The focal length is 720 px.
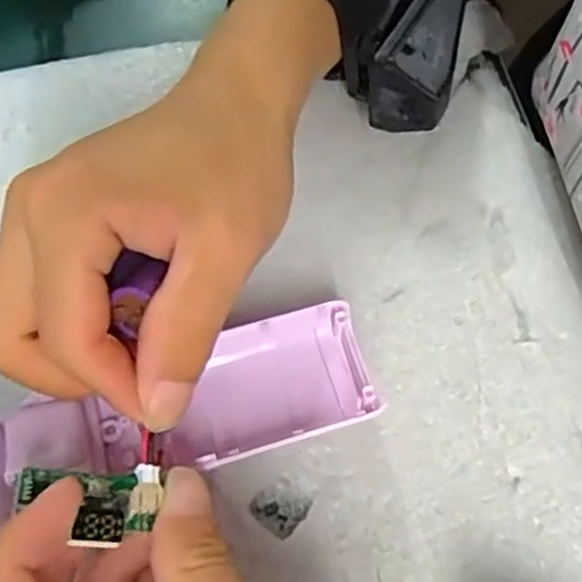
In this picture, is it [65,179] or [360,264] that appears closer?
[65,179]

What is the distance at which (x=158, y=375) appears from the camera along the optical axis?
20.8cm

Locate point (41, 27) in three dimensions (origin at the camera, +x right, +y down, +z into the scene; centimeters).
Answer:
(-10.7, -11.5, 32.3)

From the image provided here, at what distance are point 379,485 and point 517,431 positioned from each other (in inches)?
2.01

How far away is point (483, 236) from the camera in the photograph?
0.272 meters

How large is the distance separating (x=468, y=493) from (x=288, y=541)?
0.062 meters

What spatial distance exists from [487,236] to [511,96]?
0.073m

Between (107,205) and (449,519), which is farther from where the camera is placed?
(449,519)

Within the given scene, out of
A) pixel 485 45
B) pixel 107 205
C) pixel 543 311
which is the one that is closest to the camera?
pixel 107 205

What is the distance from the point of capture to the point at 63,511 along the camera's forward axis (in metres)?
0.179

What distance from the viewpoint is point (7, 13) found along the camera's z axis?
0.327m

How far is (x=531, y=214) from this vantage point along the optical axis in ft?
0.897

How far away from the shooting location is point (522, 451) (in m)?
0.243

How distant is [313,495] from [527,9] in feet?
0.824

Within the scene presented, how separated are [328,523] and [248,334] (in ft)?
0.223

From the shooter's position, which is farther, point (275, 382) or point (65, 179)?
point (275, 382)

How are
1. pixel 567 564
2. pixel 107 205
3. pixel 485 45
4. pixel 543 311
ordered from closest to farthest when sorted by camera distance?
1. pixel 107 205
2. pixel 567 564
3. pixel 543 311
4. pixel 485 45

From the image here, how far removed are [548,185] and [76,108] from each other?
0.625ft

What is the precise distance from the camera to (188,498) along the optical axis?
19.7 cm

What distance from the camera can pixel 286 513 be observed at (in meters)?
0.250

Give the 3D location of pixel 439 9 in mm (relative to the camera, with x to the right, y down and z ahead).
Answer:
(58, -109, 273)

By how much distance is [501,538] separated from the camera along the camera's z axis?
23.5 centimetres

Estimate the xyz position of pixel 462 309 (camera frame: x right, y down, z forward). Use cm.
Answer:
(6.4, 0.7, 26.2)
